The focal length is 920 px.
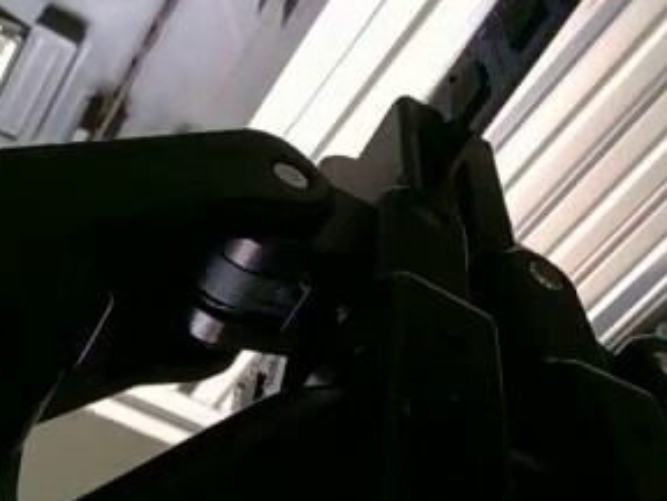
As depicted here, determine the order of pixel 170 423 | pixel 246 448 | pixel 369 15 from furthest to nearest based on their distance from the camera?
pixel 170 423, pixel 369 15, pixel 246 448

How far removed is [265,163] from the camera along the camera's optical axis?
0.354ft

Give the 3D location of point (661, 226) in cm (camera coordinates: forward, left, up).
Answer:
(41.2, -15.1, 1.1)

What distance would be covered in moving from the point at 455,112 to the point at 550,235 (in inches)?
10.88

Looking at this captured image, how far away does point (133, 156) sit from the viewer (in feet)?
0.32

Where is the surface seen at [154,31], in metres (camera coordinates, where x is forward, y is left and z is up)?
(0.352, 0.069, 0.084)

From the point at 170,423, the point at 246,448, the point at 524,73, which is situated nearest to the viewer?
the point at 246,448

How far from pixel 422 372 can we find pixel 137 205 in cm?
3.3

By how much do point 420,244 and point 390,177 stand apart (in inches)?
0.96

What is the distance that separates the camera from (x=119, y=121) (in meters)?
0.37

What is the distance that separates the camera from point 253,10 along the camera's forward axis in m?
0.35

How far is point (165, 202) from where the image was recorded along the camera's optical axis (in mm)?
95

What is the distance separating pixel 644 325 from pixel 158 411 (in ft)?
0.83

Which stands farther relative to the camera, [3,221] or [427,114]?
[427,114]

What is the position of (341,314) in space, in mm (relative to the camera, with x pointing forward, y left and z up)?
(107, -1, -7)

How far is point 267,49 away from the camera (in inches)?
14.07

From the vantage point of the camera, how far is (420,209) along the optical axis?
11.6cm

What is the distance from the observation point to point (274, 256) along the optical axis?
0.339ft

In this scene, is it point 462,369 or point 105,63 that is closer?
point 462,369

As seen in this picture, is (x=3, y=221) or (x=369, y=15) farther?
(x=369, y=15)

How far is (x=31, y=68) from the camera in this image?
35.2 cm

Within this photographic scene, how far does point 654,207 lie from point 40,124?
0.27 metres
